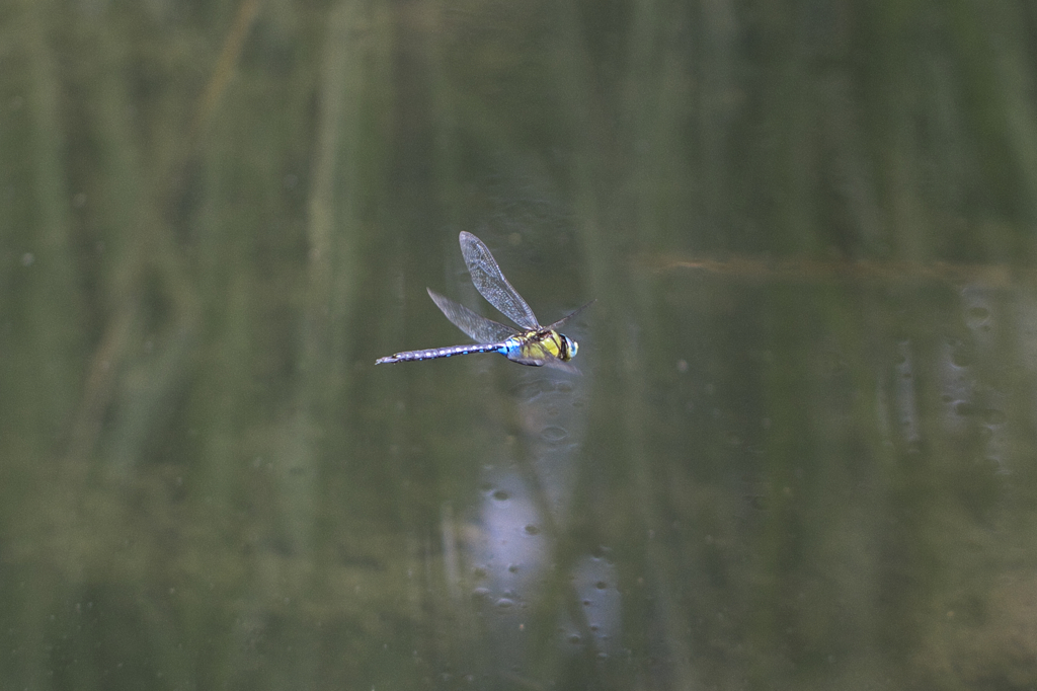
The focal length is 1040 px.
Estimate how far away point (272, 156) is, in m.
0.418
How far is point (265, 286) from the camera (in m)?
0.409
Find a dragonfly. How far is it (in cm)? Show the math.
Location: (497, 332)
Edge pixels: (428, 295), (575, 349)
Size in pixels = sqrt((575 - 428)^2 + (349 - 295)^2) = 157 px
Physical size: about 5.3 cm
Depth = focal length * physical size / size in pixels = 1040 * 5.3 / 157 = 35.1 cm
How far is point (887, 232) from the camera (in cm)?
40.1
